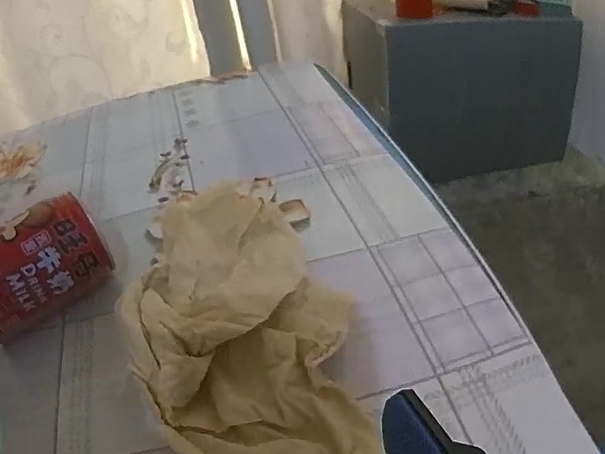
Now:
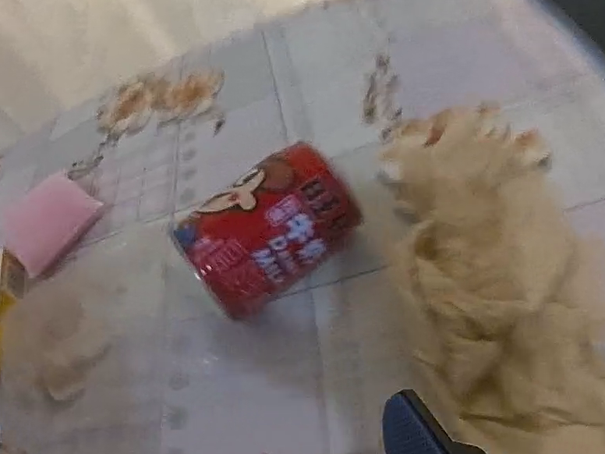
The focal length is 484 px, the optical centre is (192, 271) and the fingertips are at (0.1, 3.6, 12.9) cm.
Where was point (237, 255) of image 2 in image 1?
out of view
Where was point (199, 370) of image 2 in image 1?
out of view
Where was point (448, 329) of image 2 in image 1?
[159, 346]
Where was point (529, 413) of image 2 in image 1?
[242, 427]
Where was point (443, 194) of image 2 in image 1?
[184, 241]
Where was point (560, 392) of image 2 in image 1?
[275, 408]
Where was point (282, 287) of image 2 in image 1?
[34, 314]
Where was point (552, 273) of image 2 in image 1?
[273, 303]
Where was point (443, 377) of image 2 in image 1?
[150, 389]
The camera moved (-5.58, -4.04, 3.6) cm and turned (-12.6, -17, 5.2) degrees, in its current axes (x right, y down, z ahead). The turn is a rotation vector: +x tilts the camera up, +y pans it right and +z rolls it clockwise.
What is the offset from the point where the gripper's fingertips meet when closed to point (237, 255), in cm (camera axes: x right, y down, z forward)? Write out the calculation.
Same point in image 1: out of view, so can't triangulate
Estimated depth ≈ 23.3 cm
Right of the camera = (x - centre x) · depth / focal length = (237 - 192) · 23.3 / 484 = 2.2 cm
Down from the camera = (y - centre y) · depth / focal length = (255 - 271) · 23.3 / 484 = -0.8 cm
From the fingertips = (right, down, depth) - fingertips = (2.2, -0.8, 23.3) - (0.1, 3.6, 12.9) = (2.1, -4.4, 10.4) cm
Between the fingers? no
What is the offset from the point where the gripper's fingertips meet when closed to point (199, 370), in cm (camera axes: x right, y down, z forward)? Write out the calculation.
Same point in image 1: out of view, so can't triangulate
Estimated depth ≈ 27.6 cm
Right of the camera = (x - centre x) · depth / focal length = (199 - 192) · 27.6 / 484 = 0.4 cm
Down from the camera = (y - centre y) · depth / focal length = (370 - 271) · 27.6 / 484 = 5.6 cm
From the fingertips = (right, down, depth) - fingertips = (0.4, 5.6, 27.6) - (0.1, 3.6, 12.9) = (0.3, 2.0, 14.7) cm
Between the fingers? no
